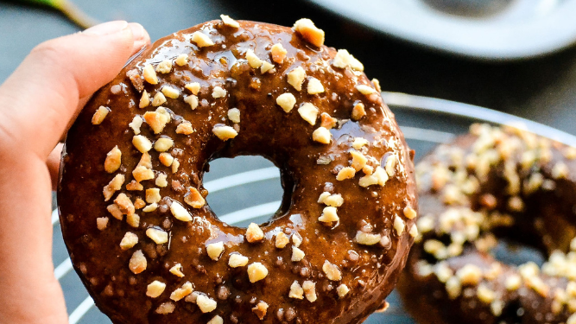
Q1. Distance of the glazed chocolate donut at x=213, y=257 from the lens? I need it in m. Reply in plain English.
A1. The glazed chocolate donut at x=213, y=257 is at a depth of 0.214 m.

